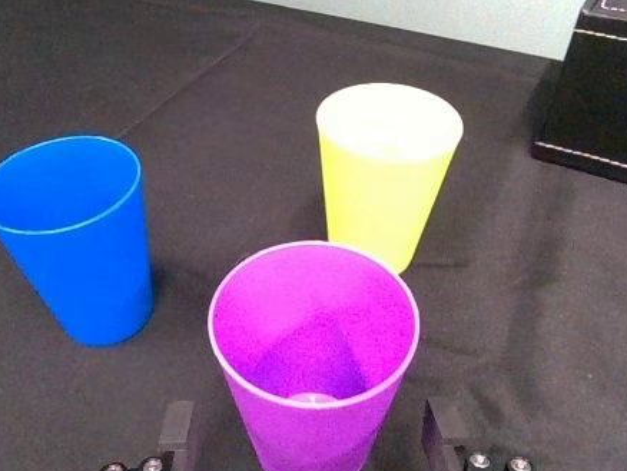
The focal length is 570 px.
What is the Euclidean distance between point [483, 135] and point [528, 312]? Give it in centimeters.
Answer: 15.4
What is the Euclidean distance between point [72, 455] and point [418, 395]? Give it in centimeters.
Answer: 14.6
What is the Euclidean distance between point [264, 68] and point [56, 155]? Give it in centimeters.
Answer: 25.6
How far is point [483, 135] from where the picture was taken? Give it in centimeters.
Answer: 39.2
